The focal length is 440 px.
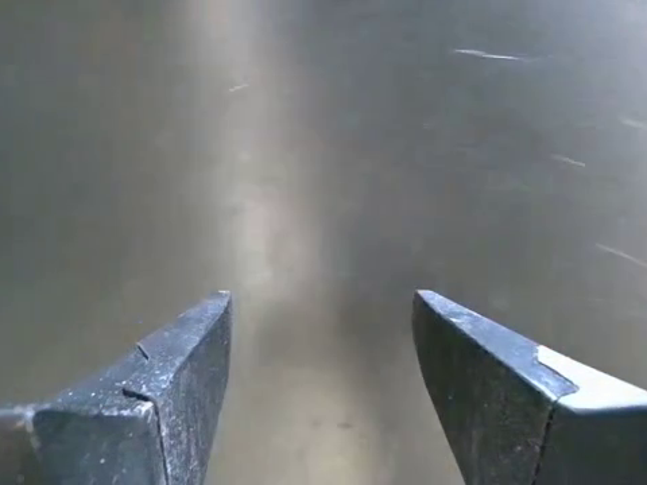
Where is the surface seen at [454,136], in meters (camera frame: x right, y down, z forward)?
(0.066, -0.054, 0.227)

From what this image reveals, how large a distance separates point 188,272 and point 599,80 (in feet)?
0.755

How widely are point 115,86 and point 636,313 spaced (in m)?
0.297

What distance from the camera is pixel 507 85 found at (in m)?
0.227

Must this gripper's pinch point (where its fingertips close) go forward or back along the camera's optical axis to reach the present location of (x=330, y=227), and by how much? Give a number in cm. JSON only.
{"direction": "forward", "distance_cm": 11.9}

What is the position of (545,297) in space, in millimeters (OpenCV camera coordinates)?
(105, 26, 216)

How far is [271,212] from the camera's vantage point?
0.232 metres

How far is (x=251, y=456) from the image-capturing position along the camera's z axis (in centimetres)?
22.1

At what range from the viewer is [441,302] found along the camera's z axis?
9.9cm

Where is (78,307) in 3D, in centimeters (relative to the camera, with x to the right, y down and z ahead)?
(-13.8, 3.7, 23.7)

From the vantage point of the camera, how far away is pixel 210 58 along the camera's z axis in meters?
0.244

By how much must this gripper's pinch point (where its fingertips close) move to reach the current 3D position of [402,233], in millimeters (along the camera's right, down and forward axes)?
(37, -23, 115)

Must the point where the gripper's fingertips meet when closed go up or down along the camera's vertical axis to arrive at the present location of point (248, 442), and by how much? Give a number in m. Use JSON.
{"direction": "down", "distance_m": 0.084}

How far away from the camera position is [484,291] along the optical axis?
21.9cm

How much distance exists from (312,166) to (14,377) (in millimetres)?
207

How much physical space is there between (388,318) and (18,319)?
0.688ft

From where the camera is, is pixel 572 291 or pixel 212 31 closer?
pixel 572 291

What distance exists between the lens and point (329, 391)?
220 mm

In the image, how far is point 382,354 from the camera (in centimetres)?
22.0

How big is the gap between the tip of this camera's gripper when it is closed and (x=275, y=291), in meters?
0.121

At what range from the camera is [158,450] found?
5.9 centimetres

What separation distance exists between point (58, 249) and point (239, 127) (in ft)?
0.413

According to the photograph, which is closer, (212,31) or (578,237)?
(578,237)

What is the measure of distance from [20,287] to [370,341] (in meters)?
0.201
